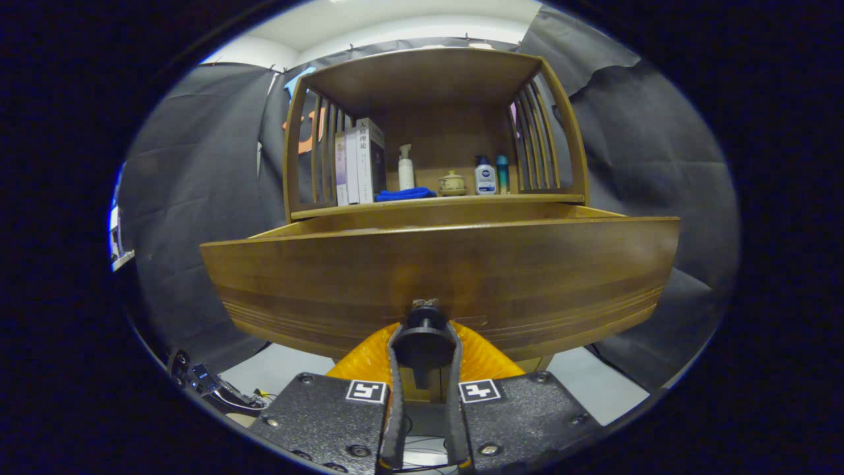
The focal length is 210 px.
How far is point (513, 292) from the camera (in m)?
0.14
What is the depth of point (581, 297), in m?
0.14
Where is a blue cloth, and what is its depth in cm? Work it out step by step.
Location: (420, 192)
Edge pixels: (375, 196), (432, 191)
Span in the image = √((432 − 375)² + (196 − 191)²) = 57 px
True span ≈ 14.4 cm
Depth = focal length × true span / span in the image = 210 × 14.4 / 57 = 53.1 cm
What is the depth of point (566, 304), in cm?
14.5
